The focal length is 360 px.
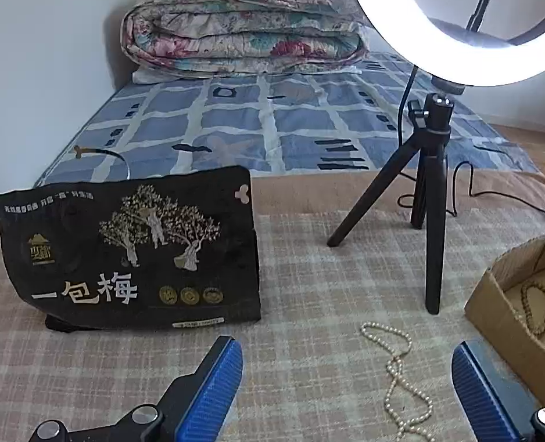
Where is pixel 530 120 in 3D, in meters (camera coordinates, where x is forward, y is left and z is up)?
(1.585, -1.414, 0.616)

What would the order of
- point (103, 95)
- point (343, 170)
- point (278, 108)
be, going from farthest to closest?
point (103, 95), point (278, 108), point (343, 170)

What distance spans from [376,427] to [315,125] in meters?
0.588

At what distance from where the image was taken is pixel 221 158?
0.569 metres

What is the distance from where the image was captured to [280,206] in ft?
1.470

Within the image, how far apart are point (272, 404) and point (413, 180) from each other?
38.1cm

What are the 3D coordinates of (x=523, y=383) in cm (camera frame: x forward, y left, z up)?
(23.5, -21.7, -14.4)

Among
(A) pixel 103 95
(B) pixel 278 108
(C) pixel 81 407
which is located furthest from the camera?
(A) pixel 103 95

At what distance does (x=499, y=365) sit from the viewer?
256 mm

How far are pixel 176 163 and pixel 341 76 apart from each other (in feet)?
2.096

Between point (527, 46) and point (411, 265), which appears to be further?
point (411, 265)

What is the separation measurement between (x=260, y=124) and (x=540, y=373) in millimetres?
623

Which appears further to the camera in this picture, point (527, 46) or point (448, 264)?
point (448, 264)

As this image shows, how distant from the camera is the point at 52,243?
25.7 cm

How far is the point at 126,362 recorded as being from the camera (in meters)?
0.281

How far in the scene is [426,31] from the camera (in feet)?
0.638

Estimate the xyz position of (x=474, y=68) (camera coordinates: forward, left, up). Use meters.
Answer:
(0.219, -0.143, 0.119)

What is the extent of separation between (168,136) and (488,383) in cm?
67.1

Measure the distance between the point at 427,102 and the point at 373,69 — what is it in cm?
98.2

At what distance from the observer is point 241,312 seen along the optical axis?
30.0 centimetres

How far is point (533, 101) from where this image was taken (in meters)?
1.517

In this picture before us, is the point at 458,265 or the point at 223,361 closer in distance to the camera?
the point at 223,361

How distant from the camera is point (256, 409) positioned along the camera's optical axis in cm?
24.8
